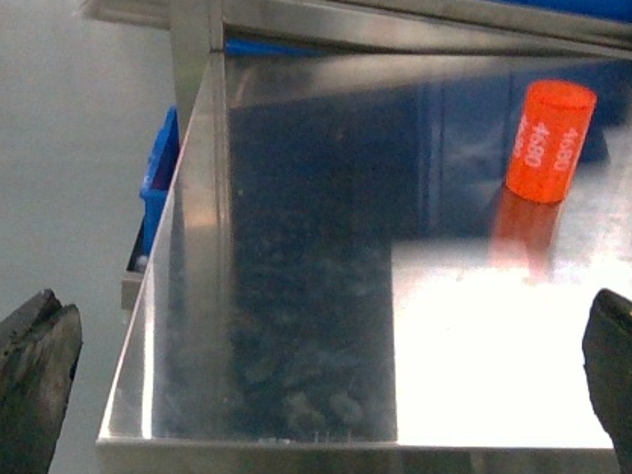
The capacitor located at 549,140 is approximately 4.7 cm in width.
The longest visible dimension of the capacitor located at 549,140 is 9.5 cm.
